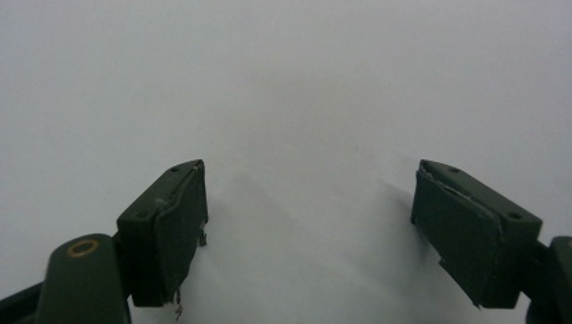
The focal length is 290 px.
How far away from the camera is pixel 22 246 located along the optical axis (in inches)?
4.80

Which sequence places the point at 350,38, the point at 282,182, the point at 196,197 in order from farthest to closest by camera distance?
the point at 350,38
the point at 282,182
the point at 196,197

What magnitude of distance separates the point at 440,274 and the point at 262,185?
85mm

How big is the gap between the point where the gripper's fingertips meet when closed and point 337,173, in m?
0.030

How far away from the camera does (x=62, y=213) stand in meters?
0.126

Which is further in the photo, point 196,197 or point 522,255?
point 196,197

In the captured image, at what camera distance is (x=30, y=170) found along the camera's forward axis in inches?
5.25

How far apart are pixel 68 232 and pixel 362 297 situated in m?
0.128

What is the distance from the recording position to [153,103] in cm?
15.1

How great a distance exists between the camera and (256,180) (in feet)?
0.442

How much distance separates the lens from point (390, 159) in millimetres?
141

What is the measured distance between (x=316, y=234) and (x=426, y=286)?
0.162ft

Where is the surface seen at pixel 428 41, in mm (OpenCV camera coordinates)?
(87, -73, 177)

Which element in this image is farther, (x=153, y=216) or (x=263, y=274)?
(x=263, y=274)

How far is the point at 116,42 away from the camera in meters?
0.171

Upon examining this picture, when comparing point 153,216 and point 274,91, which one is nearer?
point 153,216

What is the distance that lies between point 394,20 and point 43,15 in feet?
0.700

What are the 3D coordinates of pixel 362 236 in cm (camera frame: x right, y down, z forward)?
(3.3, 3.2, 12.5)

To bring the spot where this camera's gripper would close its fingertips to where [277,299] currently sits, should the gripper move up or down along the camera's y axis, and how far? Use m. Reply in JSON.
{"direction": "down", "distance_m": 0.048}

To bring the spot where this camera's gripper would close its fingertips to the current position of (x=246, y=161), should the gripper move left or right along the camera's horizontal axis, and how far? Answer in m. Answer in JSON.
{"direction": "left", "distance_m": 0.027}

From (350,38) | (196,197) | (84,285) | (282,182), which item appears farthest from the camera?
(350,38)

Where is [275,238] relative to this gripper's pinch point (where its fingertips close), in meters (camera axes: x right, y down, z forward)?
(-0.013, 0.026, 0.012)

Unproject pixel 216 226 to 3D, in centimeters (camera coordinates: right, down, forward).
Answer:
(-2.8, 2.6, 11.7)

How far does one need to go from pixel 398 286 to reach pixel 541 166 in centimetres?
9.5

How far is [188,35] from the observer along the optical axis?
17.5 cm

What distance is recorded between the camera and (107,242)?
6.7cm

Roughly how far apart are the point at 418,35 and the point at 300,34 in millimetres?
73
